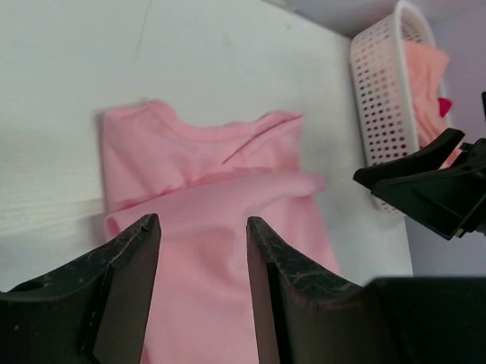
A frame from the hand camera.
The along-axis distance from the fingertips to the pink cloth near column 206, row 178 works out to 11.4 centimeters.
